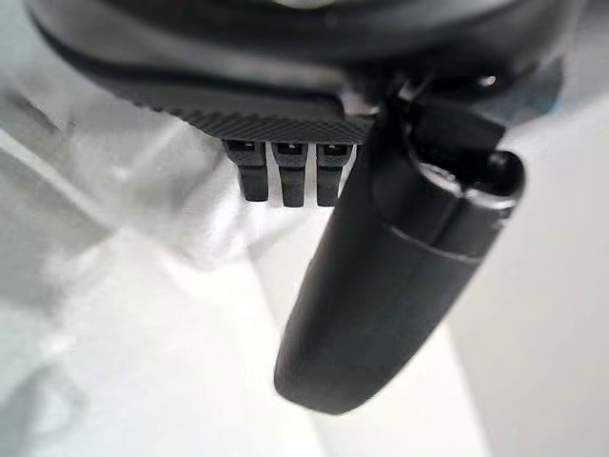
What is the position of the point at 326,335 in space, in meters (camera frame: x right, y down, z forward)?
(0.002, 0.025, 0.075)

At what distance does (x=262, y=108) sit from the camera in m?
0.061

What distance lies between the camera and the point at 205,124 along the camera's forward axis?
0.228ft

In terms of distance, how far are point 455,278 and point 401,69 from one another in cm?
4.1

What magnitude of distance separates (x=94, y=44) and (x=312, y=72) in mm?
35

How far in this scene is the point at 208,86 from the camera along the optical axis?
56mm

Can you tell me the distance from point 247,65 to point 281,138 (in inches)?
1.02

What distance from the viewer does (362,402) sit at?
0.094 meters

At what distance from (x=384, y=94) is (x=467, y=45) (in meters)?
0.015

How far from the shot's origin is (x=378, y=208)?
57mm

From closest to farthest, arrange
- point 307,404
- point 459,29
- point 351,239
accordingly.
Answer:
point 459,29
point 351,239
point 307,404

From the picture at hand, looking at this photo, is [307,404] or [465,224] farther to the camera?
[307,404]

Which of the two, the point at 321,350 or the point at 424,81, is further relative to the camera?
the point at 321,350

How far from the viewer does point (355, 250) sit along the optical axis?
0.064 metres

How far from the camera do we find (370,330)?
0.235 feet

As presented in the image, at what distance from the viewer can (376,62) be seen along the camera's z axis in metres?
0.049

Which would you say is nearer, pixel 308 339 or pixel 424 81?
pixel 424 81

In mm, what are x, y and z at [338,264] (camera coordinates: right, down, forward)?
(5, 6, 69)

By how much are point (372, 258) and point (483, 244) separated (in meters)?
0.021

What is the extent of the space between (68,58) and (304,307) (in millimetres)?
71

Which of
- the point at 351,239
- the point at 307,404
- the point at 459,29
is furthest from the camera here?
the point at 307,404

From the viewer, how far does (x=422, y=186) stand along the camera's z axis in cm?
5.0

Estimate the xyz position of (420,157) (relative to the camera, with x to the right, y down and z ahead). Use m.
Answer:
(0.018, -0.015, 0.052)
